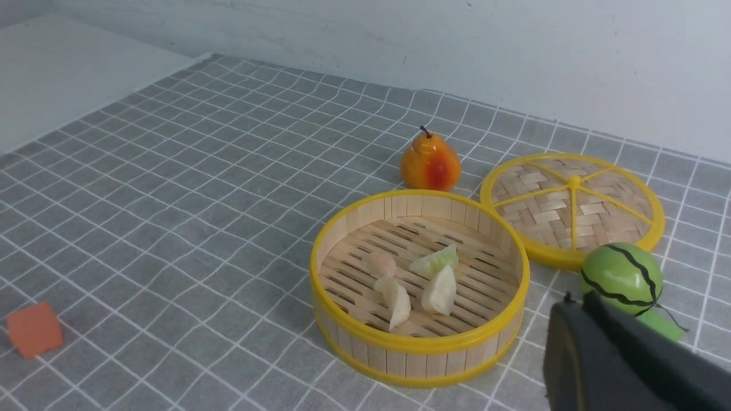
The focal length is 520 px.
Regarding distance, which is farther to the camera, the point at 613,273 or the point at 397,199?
the point at 397,199

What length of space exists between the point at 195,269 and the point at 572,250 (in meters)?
0.44

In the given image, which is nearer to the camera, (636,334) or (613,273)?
(636,334)

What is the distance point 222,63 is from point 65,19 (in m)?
0.54

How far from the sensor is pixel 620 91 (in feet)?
2.40

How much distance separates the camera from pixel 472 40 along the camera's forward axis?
0.80 metres

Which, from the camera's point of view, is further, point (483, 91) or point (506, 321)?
point (483, 91)

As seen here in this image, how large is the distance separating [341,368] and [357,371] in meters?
0.02

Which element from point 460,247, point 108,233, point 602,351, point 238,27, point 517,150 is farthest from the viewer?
point 238,27

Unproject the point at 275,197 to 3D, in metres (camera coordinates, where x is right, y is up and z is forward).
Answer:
(-0.138, 0.024, 0.708)

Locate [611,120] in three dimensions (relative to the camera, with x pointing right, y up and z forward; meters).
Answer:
(0.342, 0.139, 0.760)

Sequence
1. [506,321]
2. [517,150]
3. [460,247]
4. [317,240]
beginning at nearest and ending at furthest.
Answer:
[506,321]
[317,240]
[460,247]
[517,150]

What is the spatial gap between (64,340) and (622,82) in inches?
29.75

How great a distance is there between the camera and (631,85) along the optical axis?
71.9cm

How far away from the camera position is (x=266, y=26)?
99.5 cm

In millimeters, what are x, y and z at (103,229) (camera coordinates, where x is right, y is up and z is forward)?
(-351, -19, 669)

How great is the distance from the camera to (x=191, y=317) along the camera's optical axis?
0.55 metres

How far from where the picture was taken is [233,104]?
3.029ft

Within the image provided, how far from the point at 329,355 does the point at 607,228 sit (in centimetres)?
35.2

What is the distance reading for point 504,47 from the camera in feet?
2.56

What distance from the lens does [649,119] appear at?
28.84 inches

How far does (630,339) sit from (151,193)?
731 mm

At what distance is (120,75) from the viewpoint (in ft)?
3.37
